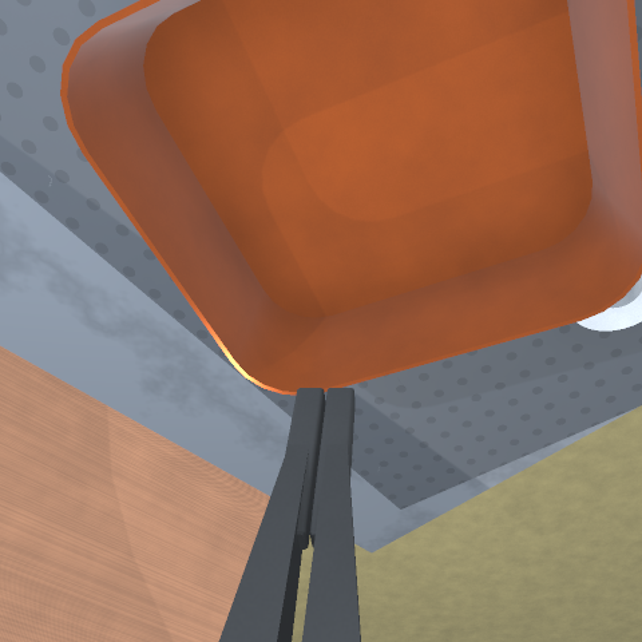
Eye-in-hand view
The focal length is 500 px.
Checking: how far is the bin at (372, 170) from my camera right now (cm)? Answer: 29.9cm
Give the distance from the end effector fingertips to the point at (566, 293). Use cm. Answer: 19.3cm
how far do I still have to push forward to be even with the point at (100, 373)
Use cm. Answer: 19.1cm
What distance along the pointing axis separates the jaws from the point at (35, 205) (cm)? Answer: 20.0cm
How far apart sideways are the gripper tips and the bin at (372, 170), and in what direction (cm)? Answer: Right 0.8cm
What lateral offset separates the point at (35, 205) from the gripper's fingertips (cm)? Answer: Left 20.5cm
